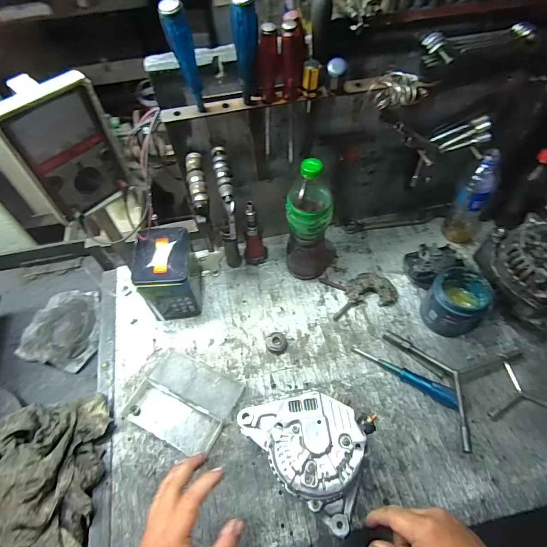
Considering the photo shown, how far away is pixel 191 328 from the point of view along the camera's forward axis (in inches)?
28.06

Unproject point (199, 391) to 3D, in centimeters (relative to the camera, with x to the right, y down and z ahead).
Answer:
(-12.9, 20.6, 63.7)

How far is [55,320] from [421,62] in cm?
81.3

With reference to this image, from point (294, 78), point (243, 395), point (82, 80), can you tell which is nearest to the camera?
point (82, 80)

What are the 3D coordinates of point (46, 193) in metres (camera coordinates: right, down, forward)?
(-0.309, -0.109, 0.496)

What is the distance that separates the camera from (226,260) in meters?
0.794

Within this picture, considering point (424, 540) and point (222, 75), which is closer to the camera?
point (424, 540)

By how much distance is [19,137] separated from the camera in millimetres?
431

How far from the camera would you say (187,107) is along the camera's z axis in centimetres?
50.6

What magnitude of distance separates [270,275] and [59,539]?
54.2 centimetres

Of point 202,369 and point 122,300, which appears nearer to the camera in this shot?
point 202,369

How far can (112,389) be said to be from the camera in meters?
0.654

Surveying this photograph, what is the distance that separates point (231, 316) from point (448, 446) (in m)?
0.432

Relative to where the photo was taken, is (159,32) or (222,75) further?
(159,32)

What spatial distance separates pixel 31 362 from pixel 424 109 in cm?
86.6

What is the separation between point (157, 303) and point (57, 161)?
29.7 cm

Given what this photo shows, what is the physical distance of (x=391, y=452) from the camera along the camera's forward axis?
578 millimetres

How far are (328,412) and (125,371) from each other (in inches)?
15.88

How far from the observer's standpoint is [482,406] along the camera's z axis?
612mm

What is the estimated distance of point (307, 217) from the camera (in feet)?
1.958

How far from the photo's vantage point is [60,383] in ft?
2.309

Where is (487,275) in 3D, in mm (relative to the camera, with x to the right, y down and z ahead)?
(396, 3, 673)

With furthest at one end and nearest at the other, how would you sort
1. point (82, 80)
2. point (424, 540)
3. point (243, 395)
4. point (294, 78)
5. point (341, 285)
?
point (341, 285) > point (243, 395) > point (294, 78) > point (82, 80) > point (424, 540)
